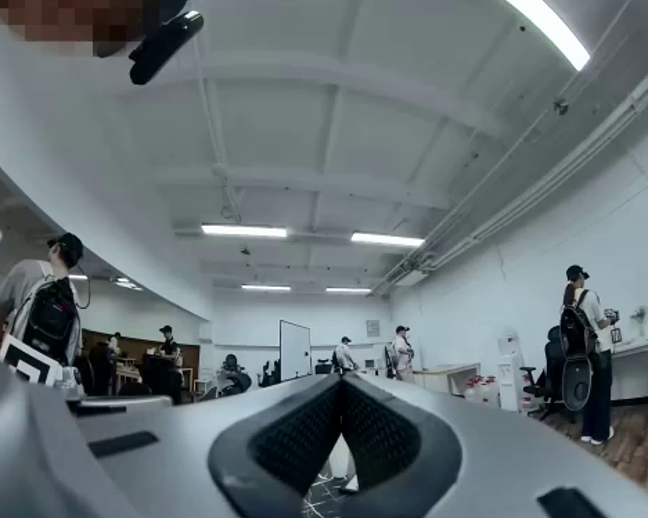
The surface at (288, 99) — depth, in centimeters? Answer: Approximately 213.6 cm
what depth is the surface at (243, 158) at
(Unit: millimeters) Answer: Approximately 2836 mm
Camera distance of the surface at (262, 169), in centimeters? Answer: Approximately 298.7 cm
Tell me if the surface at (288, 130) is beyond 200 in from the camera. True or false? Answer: False
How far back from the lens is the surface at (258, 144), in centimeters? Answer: Approximately 265.6 cm
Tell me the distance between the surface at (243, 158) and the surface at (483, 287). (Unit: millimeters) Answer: Approximately 4468 mm
